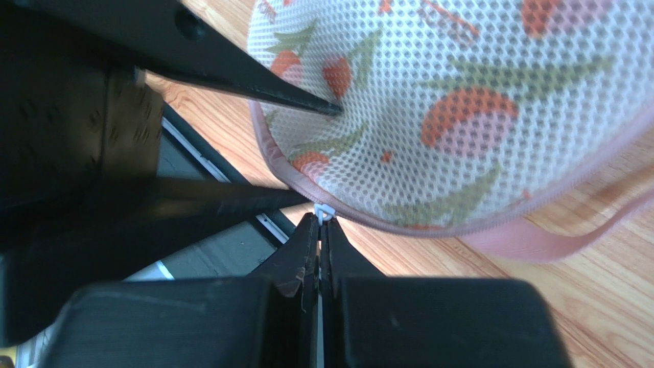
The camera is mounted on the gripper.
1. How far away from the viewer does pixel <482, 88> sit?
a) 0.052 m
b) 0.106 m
b
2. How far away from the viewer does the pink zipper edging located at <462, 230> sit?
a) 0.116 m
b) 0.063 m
a
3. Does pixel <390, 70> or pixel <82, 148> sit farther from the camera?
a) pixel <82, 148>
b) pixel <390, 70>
b
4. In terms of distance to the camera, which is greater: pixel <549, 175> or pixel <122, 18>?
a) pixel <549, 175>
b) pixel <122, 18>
a
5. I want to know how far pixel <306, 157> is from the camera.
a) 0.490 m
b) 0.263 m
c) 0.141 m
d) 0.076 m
c
